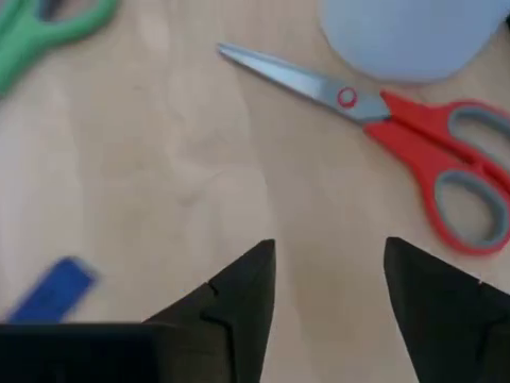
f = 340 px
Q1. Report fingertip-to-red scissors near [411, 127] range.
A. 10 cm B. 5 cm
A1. A. 10 cm

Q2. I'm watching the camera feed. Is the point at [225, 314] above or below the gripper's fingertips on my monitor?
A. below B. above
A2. A. below

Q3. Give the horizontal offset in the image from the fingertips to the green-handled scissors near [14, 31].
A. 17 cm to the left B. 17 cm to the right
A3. A. 17 cm to the left

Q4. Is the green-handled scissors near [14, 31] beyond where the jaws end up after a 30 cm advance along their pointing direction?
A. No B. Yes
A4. A. No

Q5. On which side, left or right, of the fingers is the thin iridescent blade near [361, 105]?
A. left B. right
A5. B. right

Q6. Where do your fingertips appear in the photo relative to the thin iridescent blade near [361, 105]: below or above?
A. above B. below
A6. B. below

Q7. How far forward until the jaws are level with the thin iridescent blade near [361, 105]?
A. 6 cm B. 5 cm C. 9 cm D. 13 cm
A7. C. 9 cm

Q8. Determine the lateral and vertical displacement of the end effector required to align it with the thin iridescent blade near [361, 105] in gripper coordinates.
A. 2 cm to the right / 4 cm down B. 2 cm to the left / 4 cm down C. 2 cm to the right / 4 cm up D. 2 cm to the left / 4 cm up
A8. C. 2 cm to the right / 4 cm up

